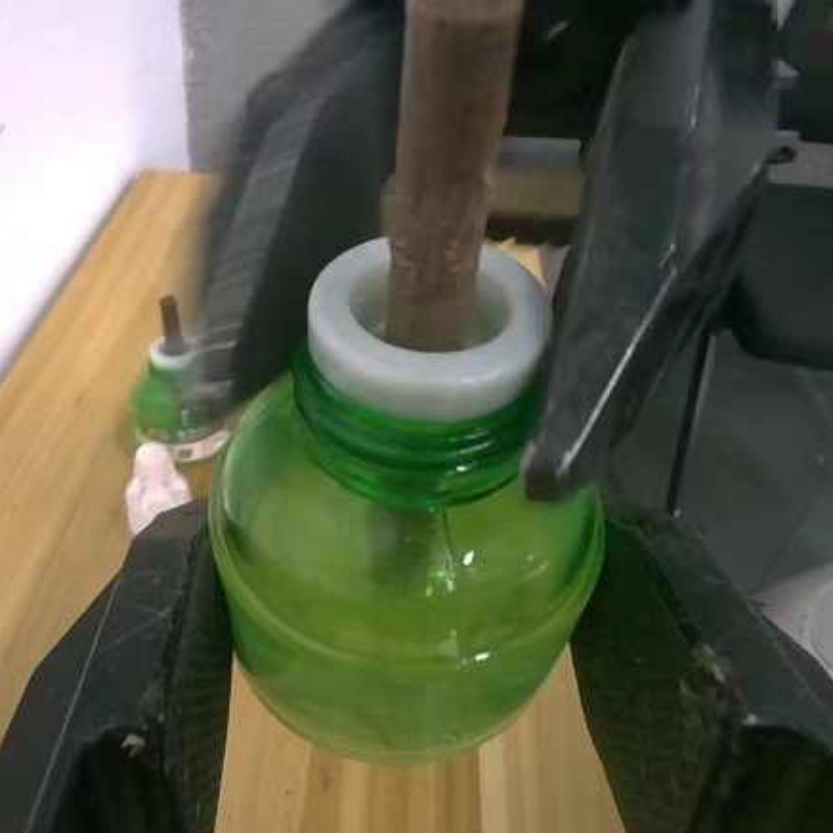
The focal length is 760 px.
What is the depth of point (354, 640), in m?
0.071
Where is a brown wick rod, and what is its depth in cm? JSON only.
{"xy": [451, 153], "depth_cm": 5.4}
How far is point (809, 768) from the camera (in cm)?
5.7
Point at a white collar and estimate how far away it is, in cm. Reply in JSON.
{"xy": [428, 383], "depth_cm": 5.9}
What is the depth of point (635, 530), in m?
0.074
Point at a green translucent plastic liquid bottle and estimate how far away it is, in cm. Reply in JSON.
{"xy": [411, 662], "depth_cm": 7.1}
